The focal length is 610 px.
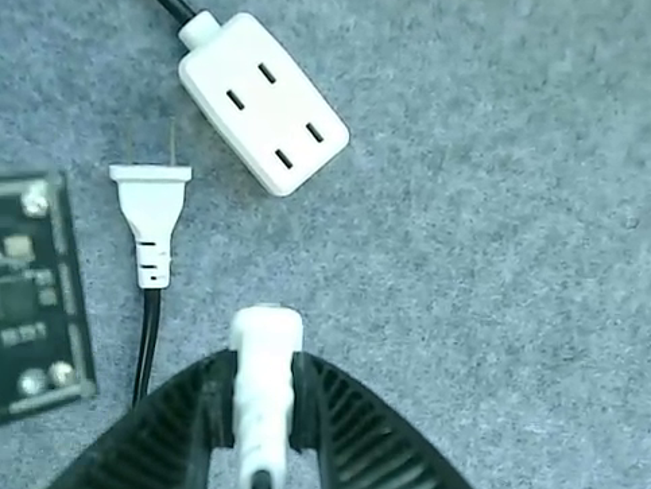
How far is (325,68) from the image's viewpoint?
0.20 m

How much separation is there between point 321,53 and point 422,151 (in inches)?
1.91

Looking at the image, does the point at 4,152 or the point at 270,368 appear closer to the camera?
the point at 270,368

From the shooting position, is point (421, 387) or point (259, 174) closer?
point (259, 174)

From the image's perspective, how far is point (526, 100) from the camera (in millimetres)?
221

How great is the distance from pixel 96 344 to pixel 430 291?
11.7 centimetres

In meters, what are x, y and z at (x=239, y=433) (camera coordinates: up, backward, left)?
(-0.035, -0.111, 0.016)

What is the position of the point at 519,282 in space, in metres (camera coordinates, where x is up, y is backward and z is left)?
(-0.014, -0.232, -0.073)

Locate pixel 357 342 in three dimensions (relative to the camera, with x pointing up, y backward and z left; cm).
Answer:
(-3.6, -21.9, -1.2)

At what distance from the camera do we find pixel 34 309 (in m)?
0.19

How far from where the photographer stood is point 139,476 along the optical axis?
8.9 centimetres

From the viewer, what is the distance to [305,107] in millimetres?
180

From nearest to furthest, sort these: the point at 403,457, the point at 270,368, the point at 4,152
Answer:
the point at 403,457
the point at 270,368
the point at 4,152

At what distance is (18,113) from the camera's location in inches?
7.09

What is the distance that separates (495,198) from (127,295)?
0.13 metres

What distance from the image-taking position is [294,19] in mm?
196

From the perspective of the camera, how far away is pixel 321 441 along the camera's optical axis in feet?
0.33

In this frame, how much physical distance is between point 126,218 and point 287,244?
0.176ft

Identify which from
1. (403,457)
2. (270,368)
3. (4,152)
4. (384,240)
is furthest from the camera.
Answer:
(384,240)

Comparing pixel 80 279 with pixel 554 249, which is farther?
pixel 554 249

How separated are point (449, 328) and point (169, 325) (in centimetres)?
10.2

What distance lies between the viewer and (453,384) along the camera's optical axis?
0.23 metres
